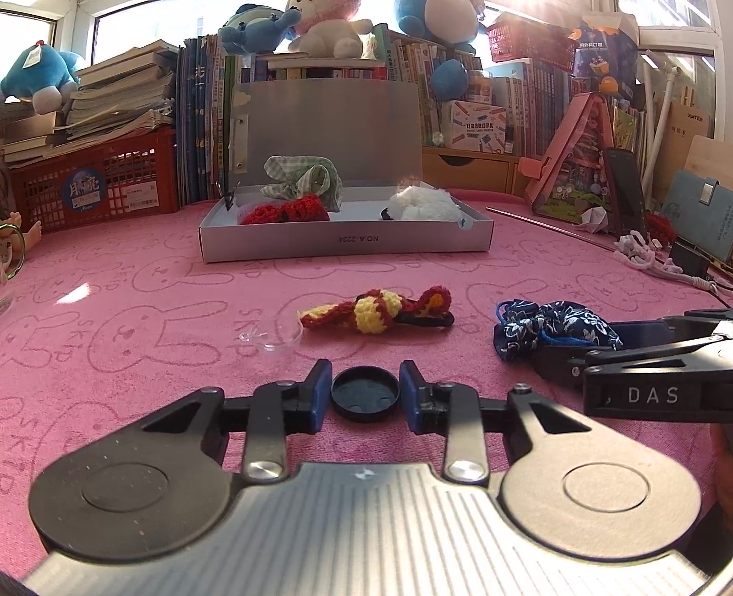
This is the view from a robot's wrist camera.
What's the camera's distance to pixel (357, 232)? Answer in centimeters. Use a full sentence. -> In camera coordinates, pixel (357, 232) has a depth of 31.5 cm.
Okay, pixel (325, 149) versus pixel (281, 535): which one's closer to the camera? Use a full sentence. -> The nearer to the camera, of pixel (325, 149) and pixel (281, 535), is pixel (281, 535).
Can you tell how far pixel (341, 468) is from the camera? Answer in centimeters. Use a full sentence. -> Pixel (341, 468) sits 6.1 cm from the camera.
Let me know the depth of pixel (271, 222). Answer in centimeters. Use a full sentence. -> In this image, the depth of pixel (271, 222) is roughly 30.6 cm.
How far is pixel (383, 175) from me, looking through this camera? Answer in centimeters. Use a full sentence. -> Relative to the camera, pixel (383, 175) sits at a depth of 53.5 cm.
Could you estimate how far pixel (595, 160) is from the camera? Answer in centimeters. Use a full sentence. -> In camera coordinates, pixel (595, 160) has a depth of 47.5 cm.
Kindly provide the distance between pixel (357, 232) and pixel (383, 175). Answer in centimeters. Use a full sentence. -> The distance from pixel (357, 232) to pixel (383, 175) is 25.8 cm.
